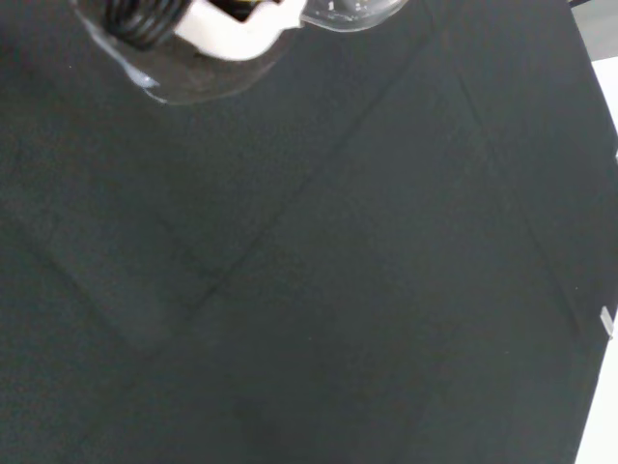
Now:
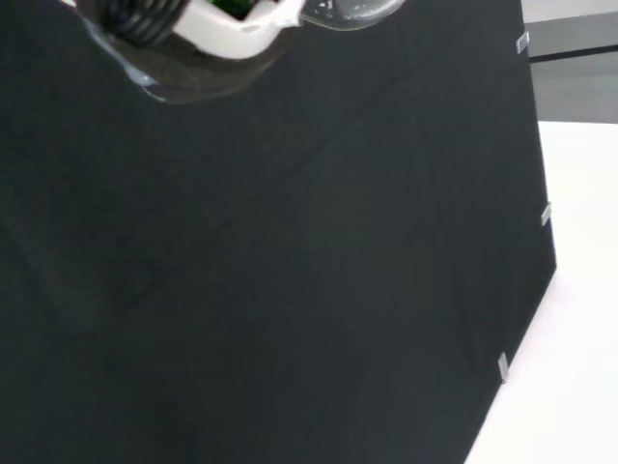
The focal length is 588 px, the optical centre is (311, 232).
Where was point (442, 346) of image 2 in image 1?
[533, 309]
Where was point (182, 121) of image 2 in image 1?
[206, 123]
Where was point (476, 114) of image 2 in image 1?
[520, 60]
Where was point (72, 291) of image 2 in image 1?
[130, 310]
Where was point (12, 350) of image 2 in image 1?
[81, 377]
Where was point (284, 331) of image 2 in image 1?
[356, 318]
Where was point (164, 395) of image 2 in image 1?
[244, 400]
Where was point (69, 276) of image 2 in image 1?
[124, 296]
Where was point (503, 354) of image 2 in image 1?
[604, 308]
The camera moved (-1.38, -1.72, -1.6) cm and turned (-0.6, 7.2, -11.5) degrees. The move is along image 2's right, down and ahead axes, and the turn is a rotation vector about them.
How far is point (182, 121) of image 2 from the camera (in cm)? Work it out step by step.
In image 1: (206, 123)
Lens distortion: small
With the camera's turn undone = (206, 123) rotated by (0.6, -7.2, 11.5) degrees = (153, 87)
Disparity in y = 87 - 121 = -34 px
Pixels from centre = 87 - 232 = -145 px
Depth = (focal length * move down - pixels from centre * move ahead) / disparity = (588 * (-1.72) - (-145) * (-1.6)) / (-34) = (-1011.36 - 232) / (-34) = -1243.36 / (-34) = 36.6 cm
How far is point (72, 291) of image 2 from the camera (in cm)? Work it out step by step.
In image 1: (130, 310)
Lens distortion: small
With the camera's turn undone = (130, 310) rotated by (0.6, -7.2, 11.5) degrees = (34, 260)
Disparity in x = 34 - 72 = -38 px
Pixels from centre = 34 - 311 = -277 px
Depth = (focal length * move right - pixels from centre * move ahead) / disparity = (588 * (-1.38) - (-277) * (-1.6)) / (-38) = (-811.44 - 443.2) / (-38) = -1254.64 / (-38) = 33.0 cm
